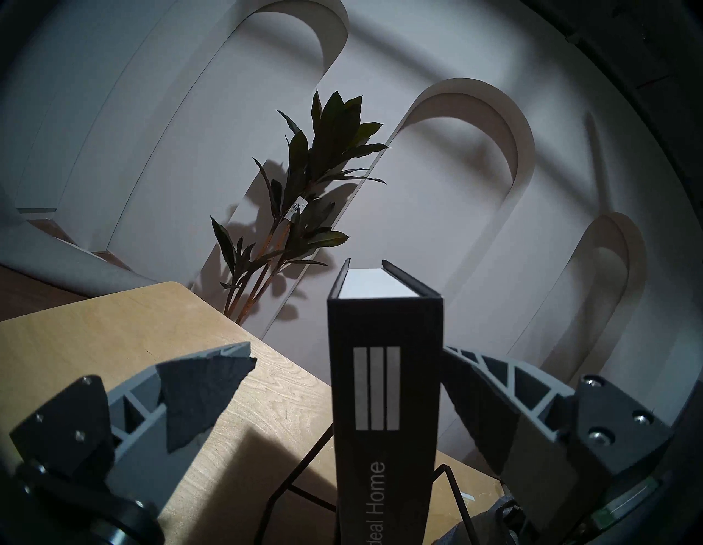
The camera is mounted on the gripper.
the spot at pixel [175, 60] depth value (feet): 4.3
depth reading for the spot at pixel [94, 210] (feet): 4.7
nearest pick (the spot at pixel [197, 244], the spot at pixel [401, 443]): spot at pixel [401, 443]
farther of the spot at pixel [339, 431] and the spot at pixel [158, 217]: spot at pixel [158, 217]
